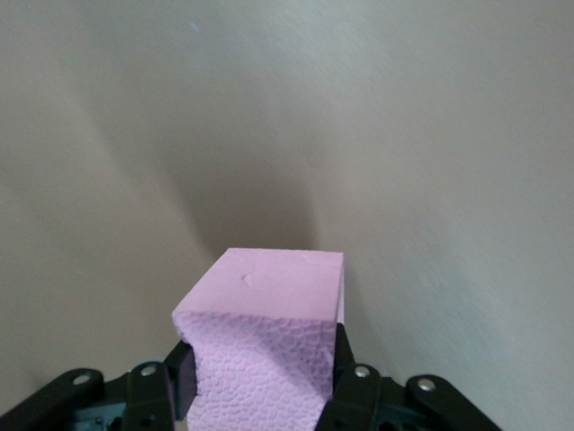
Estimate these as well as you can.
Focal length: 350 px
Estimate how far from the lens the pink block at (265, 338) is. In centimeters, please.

12 cm.

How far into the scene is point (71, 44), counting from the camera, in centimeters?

22 cm.

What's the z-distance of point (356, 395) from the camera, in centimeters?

10 cm.

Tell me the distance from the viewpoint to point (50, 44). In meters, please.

0.22 m.

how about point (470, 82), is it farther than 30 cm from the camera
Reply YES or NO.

NO.

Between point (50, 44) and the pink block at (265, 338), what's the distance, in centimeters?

23 cm.

